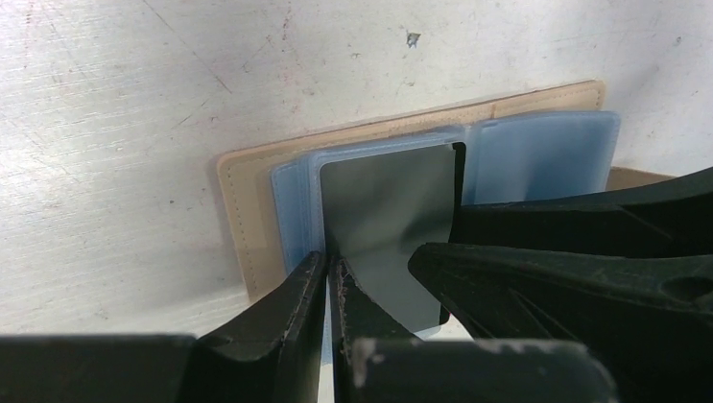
Distance of the point at (392, 161) from the lens?
Answer: 14.6cm.
dist the point at (54, 119) to the point at (392, 161)?
Answer: 10.1cm.
Camera-to-point at (72, 228) range?
Answer: 12.0cm.
Work out which of the point at (649, 219) and the point at (54, 119) is closer to the camera.
Answer: The point at (54, 119).
I'd like to know the distance between the point at (649, 219) and the point at (682, 292).
Answer: 4.2cm.
